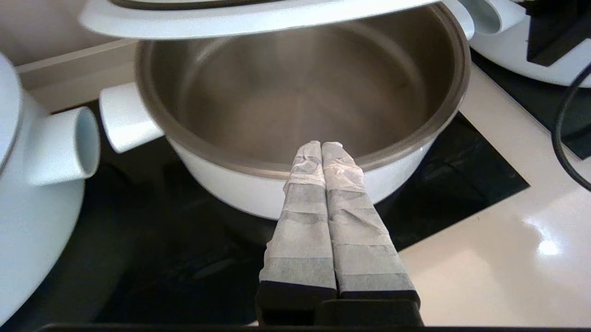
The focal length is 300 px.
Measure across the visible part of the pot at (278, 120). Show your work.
Physical span ≈ 30.8 cm
Edges: (111, 142), (461, 98)
Apparent span = √((461 − 111)² + (142 − 98)²) = 353 px
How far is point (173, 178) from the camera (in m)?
0.346
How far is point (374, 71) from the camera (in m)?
0.397
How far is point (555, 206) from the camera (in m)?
0.348
